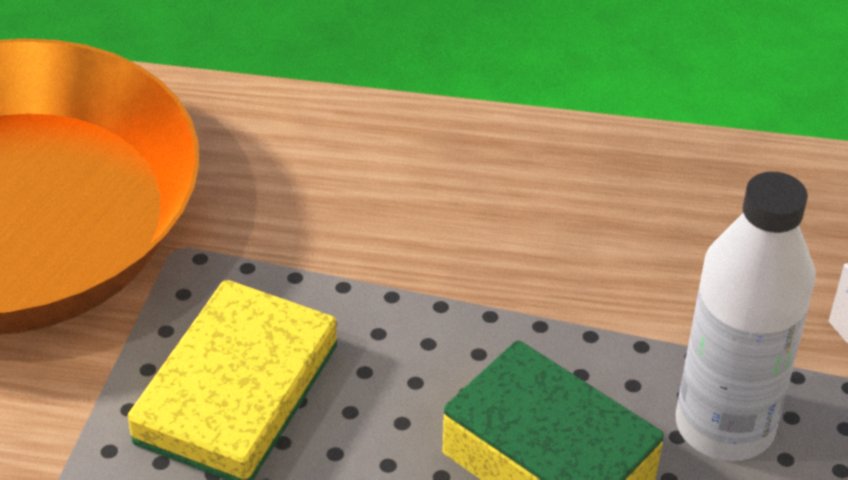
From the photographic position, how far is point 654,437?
0.931 meters

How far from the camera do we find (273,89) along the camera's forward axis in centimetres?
118.2

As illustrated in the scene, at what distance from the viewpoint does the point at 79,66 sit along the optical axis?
1.143 metres

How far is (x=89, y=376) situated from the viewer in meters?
1.007

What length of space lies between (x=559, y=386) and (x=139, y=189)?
0.316 meters

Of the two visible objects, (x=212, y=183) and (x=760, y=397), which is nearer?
(x=760, y=397)

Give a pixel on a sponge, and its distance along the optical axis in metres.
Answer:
(233, 382), 0.973 metres

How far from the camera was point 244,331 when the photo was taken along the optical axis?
0.999 meters

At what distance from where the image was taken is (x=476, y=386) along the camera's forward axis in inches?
37.52

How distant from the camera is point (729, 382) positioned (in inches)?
36.45

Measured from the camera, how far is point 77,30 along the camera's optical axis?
2.405 m

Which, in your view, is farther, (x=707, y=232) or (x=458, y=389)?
(x=707, y=232)

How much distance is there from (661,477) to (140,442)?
0.940 ft

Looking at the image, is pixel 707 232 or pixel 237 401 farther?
pixel 707 232

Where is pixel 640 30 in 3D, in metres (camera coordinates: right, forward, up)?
(0.298, 2.424, 0.288)

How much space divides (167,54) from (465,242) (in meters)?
1.363

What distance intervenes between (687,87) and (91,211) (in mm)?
1380

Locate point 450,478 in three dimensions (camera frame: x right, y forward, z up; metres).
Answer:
(0.014, 0.961, -0.130)
